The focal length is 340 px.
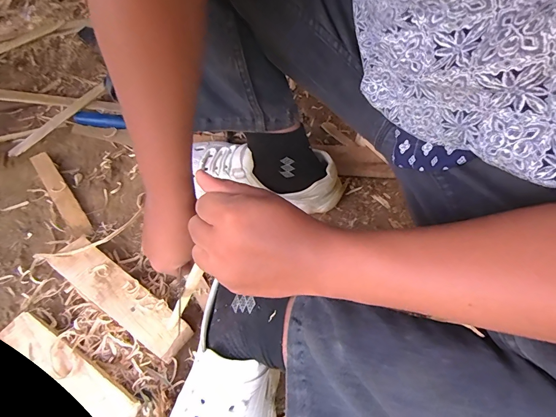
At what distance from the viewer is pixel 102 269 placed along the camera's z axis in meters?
0.482

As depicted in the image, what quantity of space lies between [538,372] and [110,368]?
1.526 ft

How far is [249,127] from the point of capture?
18.06 inches

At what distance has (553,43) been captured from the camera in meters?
0.150

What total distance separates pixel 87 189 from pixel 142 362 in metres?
0.313

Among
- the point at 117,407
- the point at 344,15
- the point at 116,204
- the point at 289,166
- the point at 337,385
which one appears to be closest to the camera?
the point at 337,385

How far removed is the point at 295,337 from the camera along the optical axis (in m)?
0.314

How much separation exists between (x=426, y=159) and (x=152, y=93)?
246mm

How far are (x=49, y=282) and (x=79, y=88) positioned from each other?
0.415 m

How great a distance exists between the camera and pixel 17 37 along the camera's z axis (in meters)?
0.745

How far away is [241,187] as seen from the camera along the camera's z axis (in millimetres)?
290

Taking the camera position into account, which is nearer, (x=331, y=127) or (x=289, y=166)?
(x=289, y=166)

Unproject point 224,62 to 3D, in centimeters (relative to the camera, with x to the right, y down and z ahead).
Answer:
(-6.2, -17.0, 39.3)

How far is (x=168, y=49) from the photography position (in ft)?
0.854

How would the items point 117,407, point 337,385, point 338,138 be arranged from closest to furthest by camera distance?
point 337,385 < point 117,407 < point 338,138

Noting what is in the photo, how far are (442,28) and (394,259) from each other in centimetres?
14.8

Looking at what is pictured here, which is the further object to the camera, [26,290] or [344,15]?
[26,290]

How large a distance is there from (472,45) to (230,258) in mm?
212

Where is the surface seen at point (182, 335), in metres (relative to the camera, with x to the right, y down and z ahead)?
(-0.126, 0.168, 0.448)

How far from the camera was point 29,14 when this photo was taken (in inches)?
31.41

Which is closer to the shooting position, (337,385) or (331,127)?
(337,385)

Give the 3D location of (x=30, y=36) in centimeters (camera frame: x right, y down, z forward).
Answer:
(-54.4, -37.7, 74.4)

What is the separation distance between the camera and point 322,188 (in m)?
0.519
